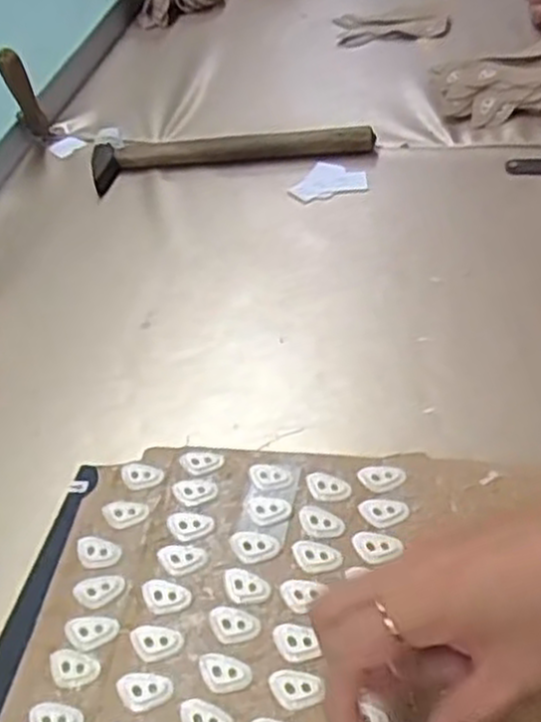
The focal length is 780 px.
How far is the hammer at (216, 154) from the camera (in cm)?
71.2
